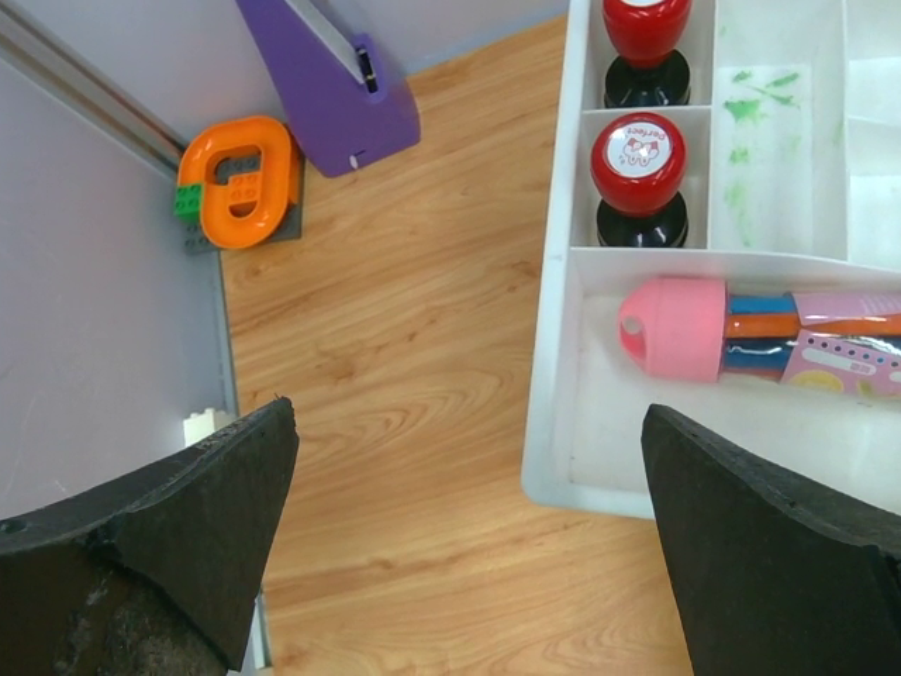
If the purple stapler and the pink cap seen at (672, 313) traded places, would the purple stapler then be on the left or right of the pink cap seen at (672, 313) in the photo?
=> right
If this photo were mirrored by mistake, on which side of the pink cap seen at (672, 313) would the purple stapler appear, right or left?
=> right
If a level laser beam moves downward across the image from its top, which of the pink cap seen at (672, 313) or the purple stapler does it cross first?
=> the purple stapler
